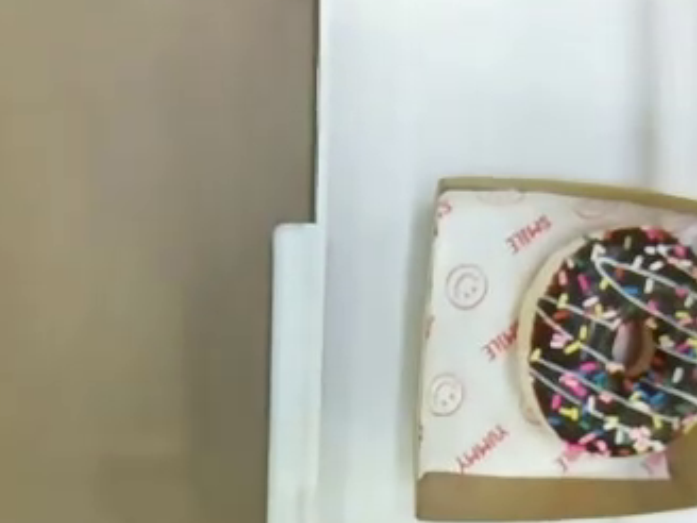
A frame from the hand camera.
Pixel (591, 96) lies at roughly 31.5 centimeters from the camera.
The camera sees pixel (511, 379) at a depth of 31.4 centimeters.
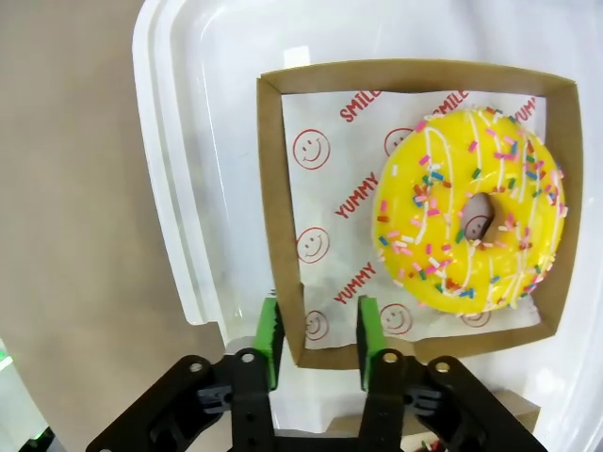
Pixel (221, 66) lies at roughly 14.5 centimeters from the camera.
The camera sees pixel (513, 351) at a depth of 17.6 centimeters.
